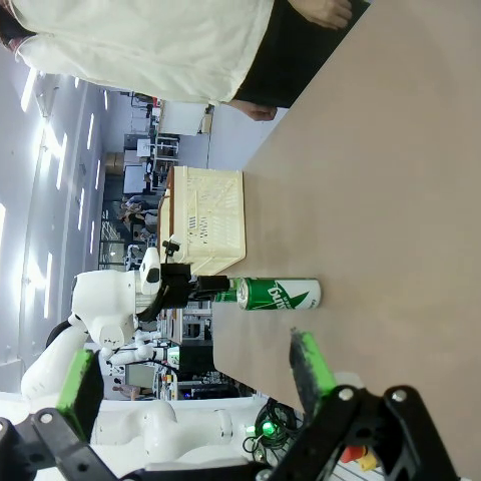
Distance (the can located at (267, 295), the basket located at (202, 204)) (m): 0.453
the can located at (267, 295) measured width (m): 0.049
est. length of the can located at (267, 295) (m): 0.138
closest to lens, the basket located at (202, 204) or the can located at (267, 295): can
